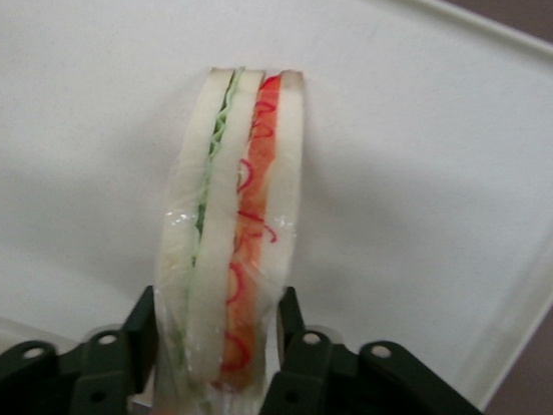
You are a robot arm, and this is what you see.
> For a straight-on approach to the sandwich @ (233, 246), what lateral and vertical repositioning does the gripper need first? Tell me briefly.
6 mm to the right and 32 mm up.
